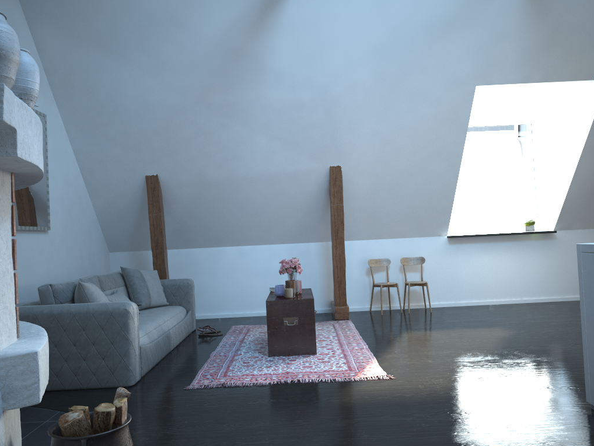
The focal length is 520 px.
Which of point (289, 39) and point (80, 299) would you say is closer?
point (80, 299)

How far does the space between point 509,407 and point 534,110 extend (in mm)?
5178

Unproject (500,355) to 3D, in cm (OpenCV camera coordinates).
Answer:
(165, 107, 419)

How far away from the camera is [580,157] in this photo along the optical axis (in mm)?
6266

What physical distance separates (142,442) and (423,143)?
457cm

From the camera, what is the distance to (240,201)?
6521 mm

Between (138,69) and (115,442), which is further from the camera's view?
(138,69)

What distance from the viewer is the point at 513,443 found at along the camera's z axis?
247 centimetres

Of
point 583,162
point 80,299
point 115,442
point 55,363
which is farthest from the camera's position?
point 583,162

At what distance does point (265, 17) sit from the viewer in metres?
5.11

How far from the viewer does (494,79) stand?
5600mm

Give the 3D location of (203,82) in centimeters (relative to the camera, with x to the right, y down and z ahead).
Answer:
(-100, -150, 551)

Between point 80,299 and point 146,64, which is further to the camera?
point 146,64

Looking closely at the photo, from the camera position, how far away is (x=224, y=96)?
562 cm

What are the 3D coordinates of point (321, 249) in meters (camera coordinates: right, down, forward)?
(0.33, 0.36, 6.99)

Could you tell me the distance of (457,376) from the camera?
365 centimetres

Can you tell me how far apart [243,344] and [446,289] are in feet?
10.3

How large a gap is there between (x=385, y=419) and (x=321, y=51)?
12.4 feet

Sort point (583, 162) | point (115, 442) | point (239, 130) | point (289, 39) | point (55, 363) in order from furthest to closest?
point (583, 162) > point (239, 130) > point (289, 39) > point (55, 363) > point (115, 442)

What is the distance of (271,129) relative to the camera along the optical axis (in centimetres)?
589

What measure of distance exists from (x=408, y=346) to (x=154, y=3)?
4.03 meters

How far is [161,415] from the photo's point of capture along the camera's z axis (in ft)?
10.2

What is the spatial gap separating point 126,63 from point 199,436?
13.2 ft
